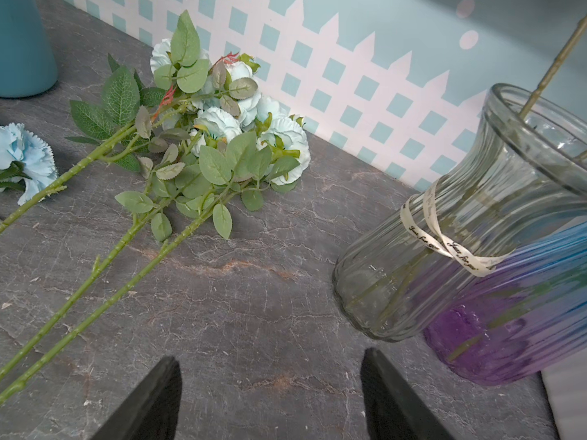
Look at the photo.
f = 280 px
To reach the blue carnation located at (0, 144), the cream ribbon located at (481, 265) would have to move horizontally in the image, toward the left.
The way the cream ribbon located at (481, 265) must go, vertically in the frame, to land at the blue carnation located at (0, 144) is up.
